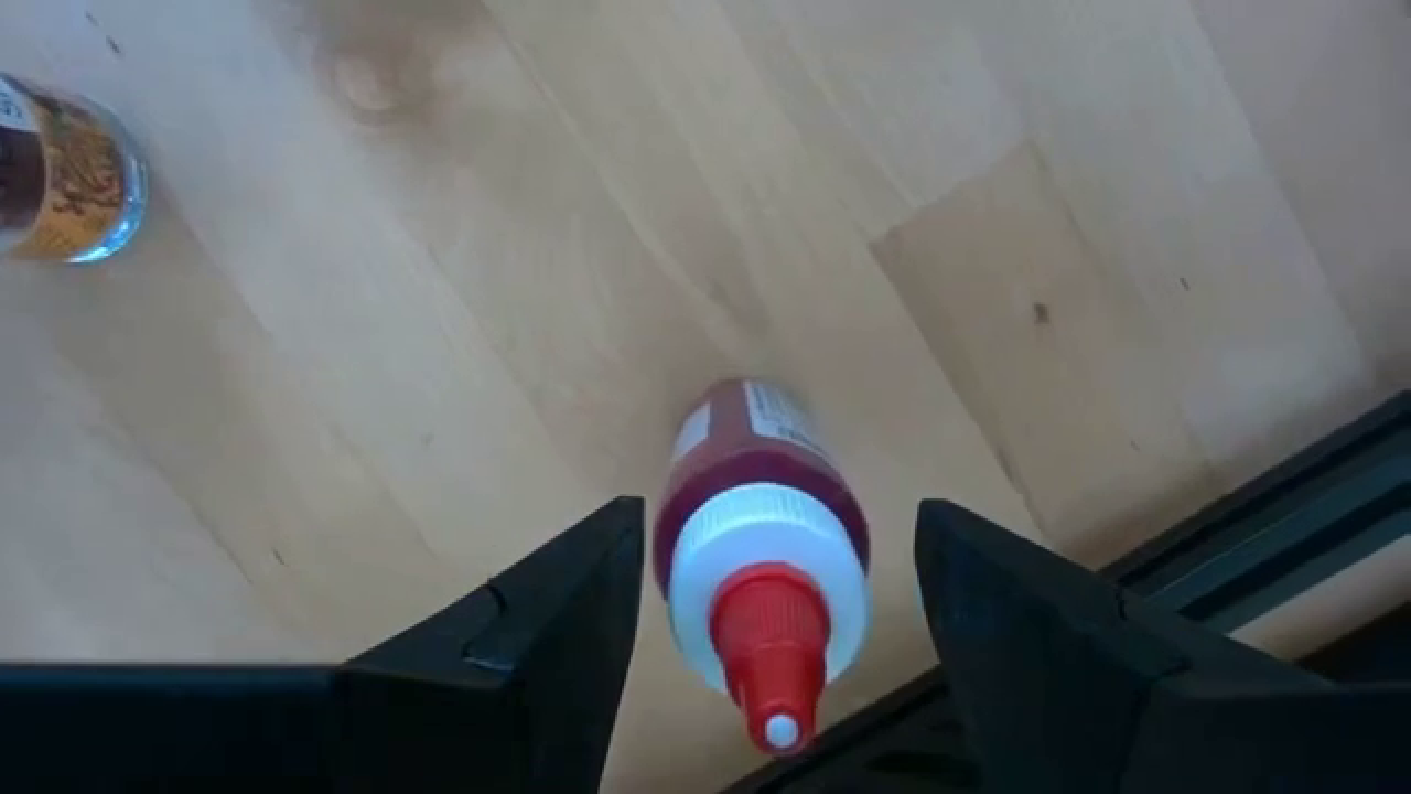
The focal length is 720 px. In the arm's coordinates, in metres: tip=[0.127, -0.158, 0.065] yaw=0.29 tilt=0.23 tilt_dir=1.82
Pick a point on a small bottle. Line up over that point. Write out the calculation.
Small bottle: at (759, 497)
Going straight down, the gripper lands at: (778, 528)
Gap right in the picture ≈ -0.004 m
Gap up in the picture ≈ 0.007 m
Picture right, in the arm's axes = (cos(yaw), sin(yaw)) = (cos(0.29), sin(0.29)) = (0.958, 0.286)
Picture up, in the arm's axes = (-sin(yaw), cos(yaw)) = (-0.286, 0.958)
Move = gap right * picture right + gap up * picture up = -0.004 * (0.958, 0.286) + 0.007 * (-0.286, 0.958) = (-0.006, 0.006) m
New position = tip + move = (0.127, -0.158) + (-0.006, 0.006) = (0.121, -0.152) m
Distance to move = sqrt((-0.006)^2 + 0.006^2) = 0.008 m
Lined up before the move (within 0.02 m)? 0.008 < 0.02, so yes
